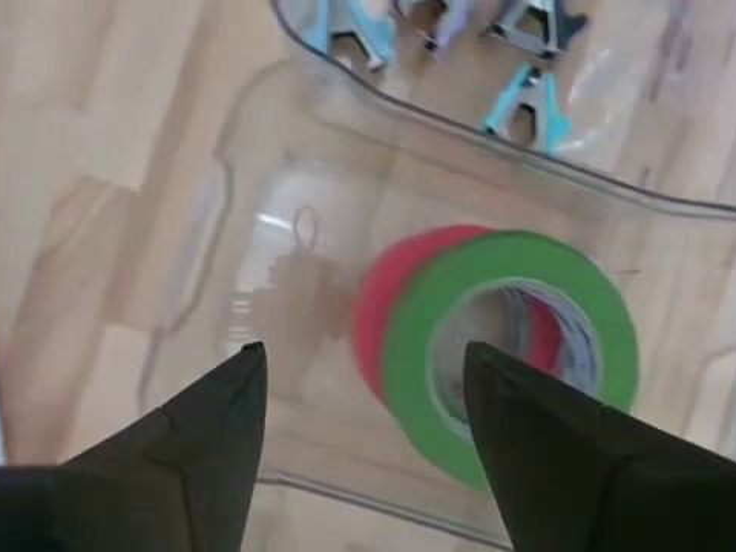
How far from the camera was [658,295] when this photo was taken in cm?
33.5

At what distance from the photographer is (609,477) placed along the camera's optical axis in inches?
2.52

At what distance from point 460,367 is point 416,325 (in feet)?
0.303

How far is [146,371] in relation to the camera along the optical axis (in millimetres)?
285

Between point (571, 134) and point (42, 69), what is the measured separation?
32.4 centimetres

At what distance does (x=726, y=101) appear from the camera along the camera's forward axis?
340 mm

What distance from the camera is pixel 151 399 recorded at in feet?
0.936

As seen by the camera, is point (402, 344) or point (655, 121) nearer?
point (402, 344)

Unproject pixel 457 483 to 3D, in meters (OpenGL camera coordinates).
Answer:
(0.055, -0.130, -0.314)

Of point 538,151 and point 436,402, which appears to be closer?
point 436,402

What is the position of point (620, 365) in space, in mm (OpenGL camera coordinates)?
(119, -42, -245)

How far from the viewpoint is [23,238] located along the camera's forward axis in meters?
0.274

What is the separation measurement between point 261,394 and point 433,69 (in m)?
0.269

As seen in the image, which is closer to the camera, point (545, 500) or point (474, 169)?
point (545, 500)

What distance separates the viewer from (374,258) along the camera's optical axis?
0.304 m

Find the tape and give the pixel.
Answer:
(511, 345)

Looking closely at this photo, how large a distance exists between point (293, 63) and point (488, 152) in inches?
5.16

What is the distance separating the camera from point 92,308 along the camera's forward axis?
280mm
